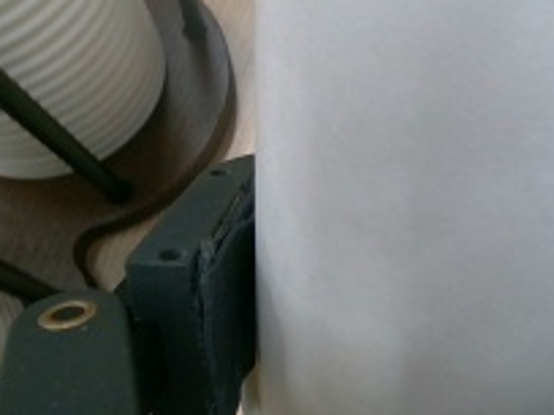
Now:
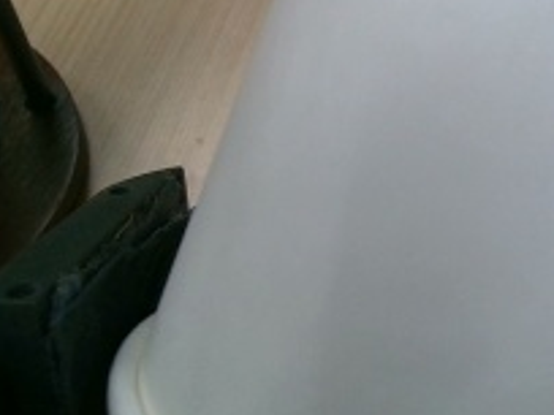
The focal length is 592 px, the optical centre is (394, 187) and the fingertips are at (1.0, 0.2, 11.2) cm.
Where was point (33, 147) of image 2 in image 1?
[192, 70]
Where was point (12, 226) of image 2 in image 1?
[183, 136]
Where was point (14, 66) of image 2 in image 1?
[179, 1]
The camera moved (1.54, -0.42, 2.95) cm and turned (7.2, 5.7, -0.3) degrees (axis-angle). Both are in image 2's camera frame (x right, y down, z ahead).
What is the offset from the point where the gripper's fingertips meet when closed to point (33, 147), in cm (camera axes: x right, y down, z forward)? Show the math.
Match in image 1: (192, 70)
Lens distortion: small
With the camera's turn undone = (192, 70) rotated by (-7.2, -5.7, 0.3) degrees = (128, 142)
Parallax in x = 128 - 33 = 95 px
Pixels from centre = 128 - 394 = -266 px
Depth = (focal length * move right - pixels from centre * move ahead) / parallax = (592 * 1.54 - (-266) * 2.95) / 95 = (911.68 - (-784.7)) / 95 = 1696.38 / 95 = 17.9 cm
Right of the camera = (x - centre x) * depth / focal length = (33 - 394) * 17.9 / 592 = -10.9 cm
Down from the camera = (y - centre y) * depth / focal length = (147 - 187) * 17.9 / 592 = -1.2 cm
Offset = (right, down, depth) - fingertips = (-10.9, -1.2, 17.9) - (1.0, 0.2, 11.2) = (-11.9, -1.4, 6.7) cm
Would the fingertips close on that exact spot? no
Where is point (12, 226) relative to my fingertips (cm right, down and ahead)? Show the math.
Match in image 1: (183, 136)
Lens distortion: small
With the camera's turn undone = (183, 136) rotated by (-7.2, -5.7, 0.3) degrees = (115, 209)
Parallax in x = 115 - 12 = 103 px
Pixels from centre = 115 - 394 = -279 px
Depth = (focal length * move right - pixels from centre * move ahead) / parallax = (592 * 1.54 - (-279) * 2.95) / 103 = (911.68 - (-823.05)) / 103 = 1734.73 / 103 = 16.8 cm
Right of the camera = (x - centre x) * depth / focal length = (12 - 394) * 16.8 / 592 = -10.8 cm
Down from the camera = (y - centre y) * depth / focal length = (226 - 187) * 16.8 / 592 = 1.1 cm
Offset = (right, down, depth) - fingertips = (-10.8, 1.1, 16.8) - (1.0, 0.2, 11.2) = (-11.8, 0.9, 5.6) cm
Would the fingertips close on that exact spot? no
